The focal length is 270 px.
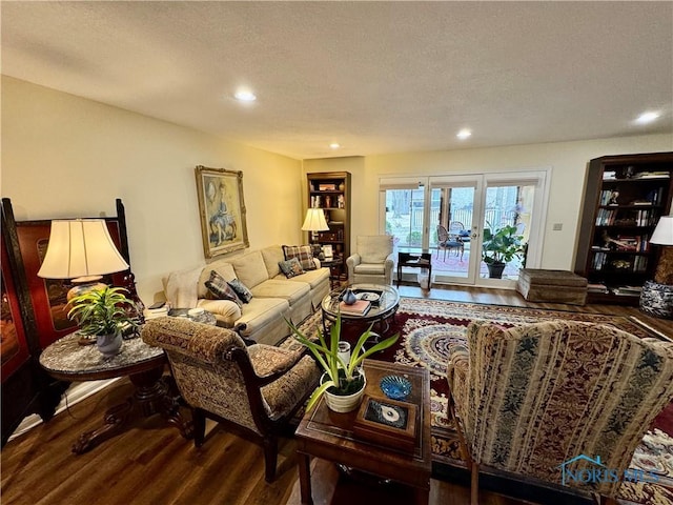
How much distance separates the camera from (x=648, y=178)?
3590 mm

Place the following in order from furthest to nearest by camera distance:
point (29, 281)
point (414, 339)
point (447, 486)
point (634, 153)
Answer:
point (634, 153), point (414, 339), point (29, 281), point (447, 486)

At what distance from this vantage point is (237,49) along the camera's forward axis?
58.0 inches

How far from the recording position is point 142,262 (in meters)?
2.54

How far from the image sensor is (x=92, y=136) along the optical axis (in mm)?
2133

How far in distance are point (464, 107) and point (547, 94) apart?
603mm

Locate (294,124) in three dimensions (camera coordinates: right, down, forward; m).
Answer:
(-0.45, -1.39, 2.91)

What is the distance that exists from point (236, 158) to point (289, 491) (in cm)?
364

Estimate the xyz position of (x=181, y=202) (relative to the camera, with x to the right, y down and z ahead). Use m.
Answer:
(-1.69, -0.54, 2.92)

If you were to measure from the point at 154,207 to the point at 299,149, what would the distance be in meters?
2.42

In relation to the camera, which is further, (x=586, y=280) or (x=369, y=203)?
(x=369, y=203)

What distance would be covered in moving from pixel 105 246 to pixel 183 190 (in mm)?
1385

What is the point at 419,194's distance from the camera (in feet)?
16.2

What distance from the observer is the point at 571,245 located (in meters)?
4.29

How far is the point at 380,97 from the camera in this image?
85.6 inches

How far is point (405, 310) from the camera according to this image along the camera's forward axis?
3.68 meters

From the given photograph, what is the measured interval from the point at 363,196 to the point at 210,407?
4356mm

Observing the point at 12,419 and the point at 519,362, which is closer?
the point at 519,362

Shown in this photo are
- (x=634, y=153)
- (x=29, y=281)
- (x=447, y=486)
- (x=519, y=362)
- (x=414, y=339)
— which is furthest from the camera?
(x=634, y=153)

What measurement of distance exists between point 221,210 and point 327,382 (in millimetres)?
2836

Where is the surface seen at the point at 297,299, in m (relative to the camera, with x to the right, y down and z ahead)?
(-0.48, 0.57, 3.25)

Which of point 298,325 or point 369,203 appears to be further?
point 369,203

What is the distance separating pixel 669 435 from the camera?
5.74 feet
